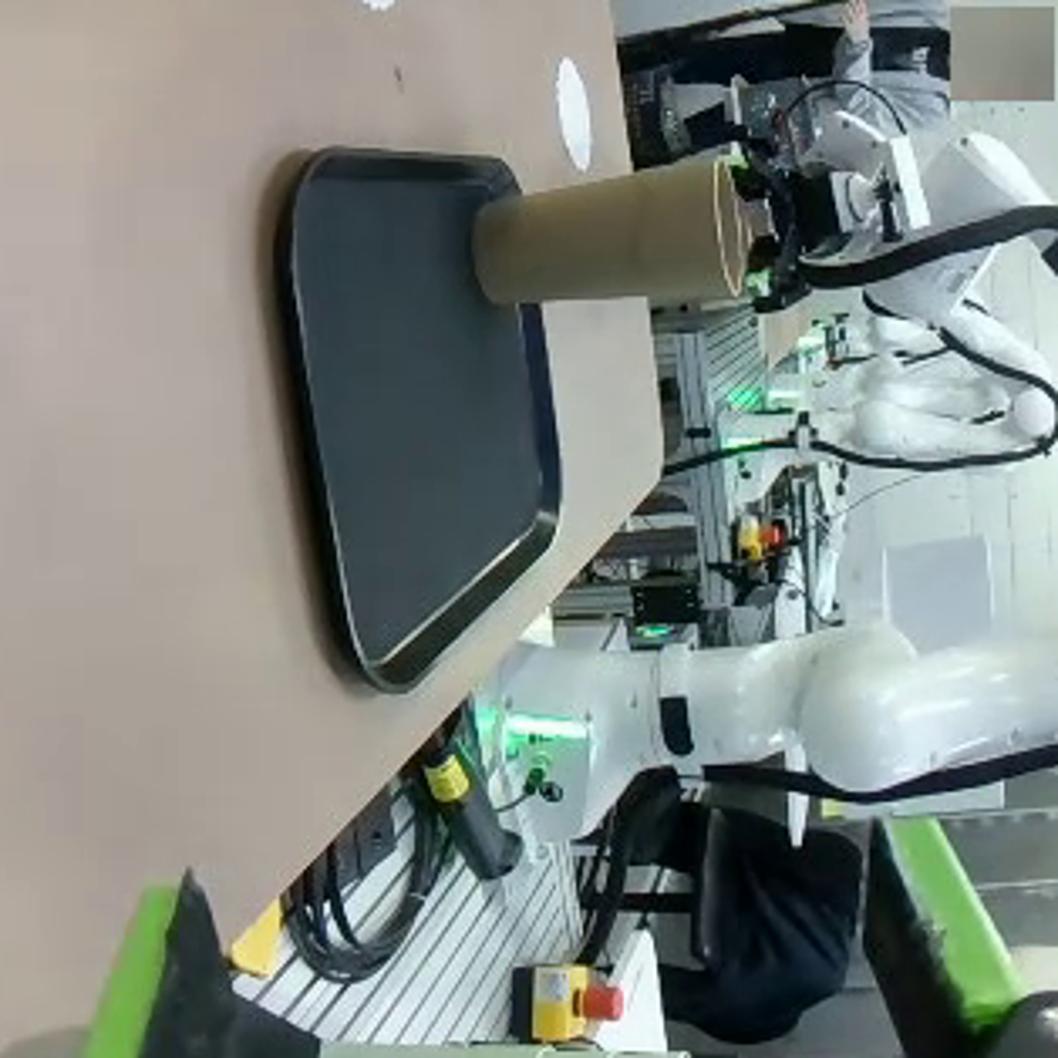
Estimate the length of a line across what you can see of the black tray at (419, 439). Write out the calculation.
Physical size ≈ 26.0 cm
Opposite edges: (386, 152), (454, 646)
Size in pixels = √((454 − 386)² + (646 − 152)²) = 499 px
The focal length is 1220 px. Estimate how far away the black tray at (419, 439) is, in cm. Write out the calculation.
Distance from the camera = focal length × physical size / size in pixels = 1220 × 26.0 / 499 = 63.6 cm
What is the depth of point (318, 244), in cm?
55.3
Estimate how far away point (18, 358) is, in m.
0.357
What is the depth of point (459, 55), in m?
0.749
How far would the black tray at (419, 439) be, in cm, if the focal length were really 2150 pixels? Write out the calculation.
Distance from the camera = focal length × physical size / size in pixels = 2150 × 26.0 / 499 = 112.0 cm
